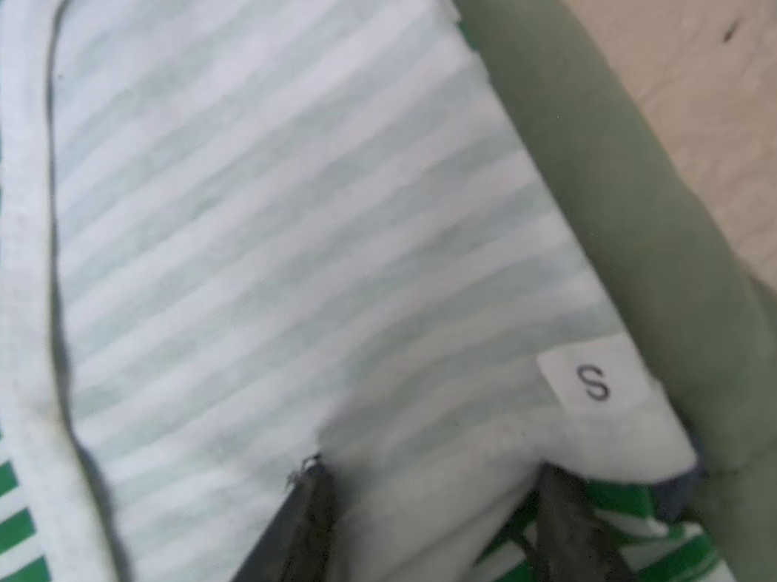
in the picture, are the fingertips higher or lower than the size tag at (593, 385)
lower
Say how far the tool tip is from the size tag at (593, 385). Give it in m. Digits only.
0.039
